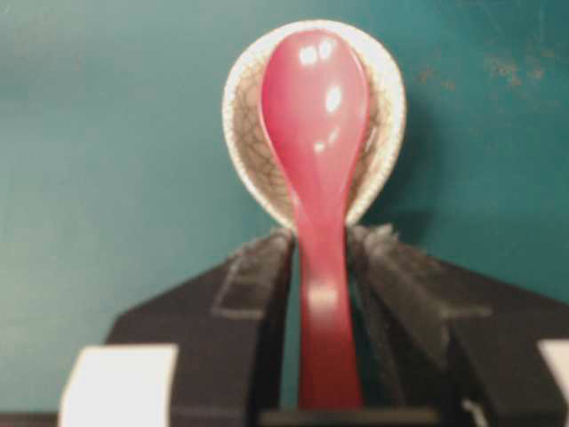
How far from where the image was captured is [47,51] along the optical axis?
260mm

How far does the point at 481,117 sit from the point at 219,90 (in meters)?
0.105

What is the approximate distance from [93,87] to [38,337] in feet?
0.361

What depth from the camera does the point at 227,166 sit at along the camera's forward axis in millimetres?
221

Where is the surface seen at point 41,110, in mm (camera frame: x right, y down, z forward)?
(-101, -47, 243)

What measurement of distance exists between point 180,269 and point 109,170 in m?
0.054

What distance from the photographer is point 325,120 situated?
0.630ft

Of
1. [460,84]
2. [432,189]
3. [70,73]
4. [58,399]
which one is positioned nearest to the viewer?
[58,399]

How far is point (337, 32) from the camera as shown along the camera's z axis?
0.210m

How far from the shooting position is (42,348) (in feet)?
0.628

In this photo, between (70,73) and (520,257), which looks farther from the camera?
(70,73)

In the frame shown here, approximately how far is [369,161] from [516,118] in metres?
0.068

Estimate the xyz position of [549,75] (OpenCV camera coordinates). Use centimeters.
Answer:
(10.7, -5.8, 22.9)

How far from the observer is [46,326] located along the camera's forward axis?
195 mm

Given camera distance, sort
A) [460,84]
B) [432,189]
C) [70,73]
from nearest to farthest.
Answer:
[432,189], [460,84], [70,73]

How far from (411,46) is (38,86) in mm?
160

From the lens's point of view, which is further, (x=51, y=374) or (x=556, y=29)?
(x=556, y=29)

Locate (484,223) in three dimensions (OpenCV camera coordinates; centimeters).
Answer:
(7.0, 0.1, 19.9)

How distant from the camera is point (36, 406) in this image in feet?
0.596

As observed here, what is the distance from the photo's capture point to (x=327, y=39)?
0.199 metres

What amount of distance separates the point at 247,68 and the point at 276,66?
0.014m

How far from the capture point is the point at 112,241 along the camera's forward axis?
0.209 metres
